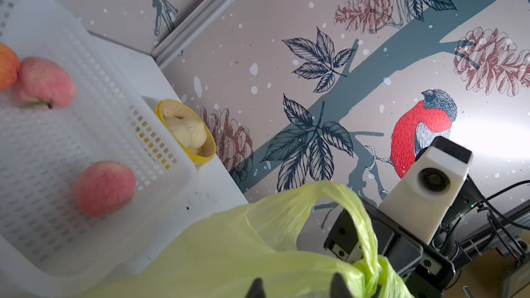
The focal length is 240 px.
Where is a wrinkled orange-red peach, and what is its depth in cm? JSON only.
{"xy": [105, 186], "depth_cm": 30.7}
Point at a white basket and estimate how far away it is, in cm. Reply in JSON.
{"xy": [25, 152], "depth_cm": 30.0}
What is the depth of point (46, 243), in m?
0.27
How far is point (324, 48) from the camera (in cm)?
73.1
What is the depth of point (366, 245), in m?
0.15
